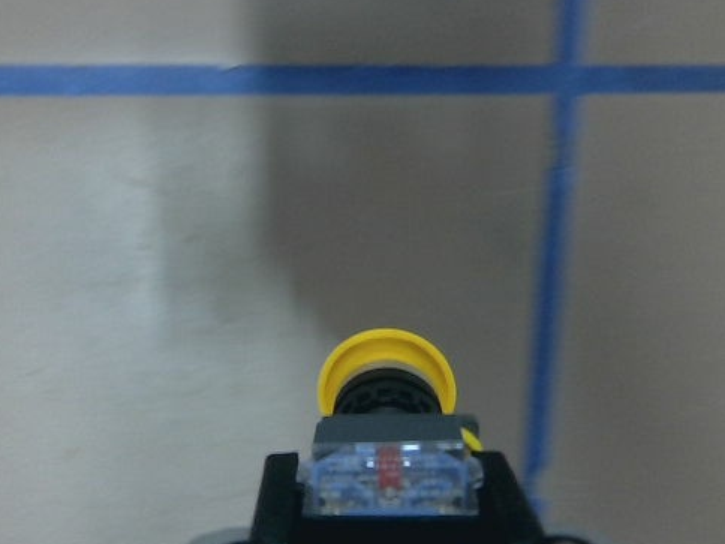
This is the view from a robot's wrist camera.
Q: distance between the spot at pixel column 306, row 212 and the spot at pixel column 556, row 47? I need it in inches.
approx. 4.3 inches
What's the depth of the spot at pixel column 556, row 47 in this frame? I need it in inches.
approx. 9.9 inches
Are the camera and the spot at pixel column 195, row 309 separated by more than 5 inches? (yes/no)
yes
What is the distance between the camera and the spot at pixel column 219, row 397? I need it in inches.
approx. 10.1 inches
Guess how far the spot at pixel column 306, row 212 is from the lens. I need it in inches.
approx. 9.8 inches
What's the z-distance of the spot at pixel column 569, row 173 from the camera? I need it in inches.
approx. 10.3 inches
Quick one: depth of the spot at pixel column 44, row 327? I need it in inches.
approx. 9.5 inches
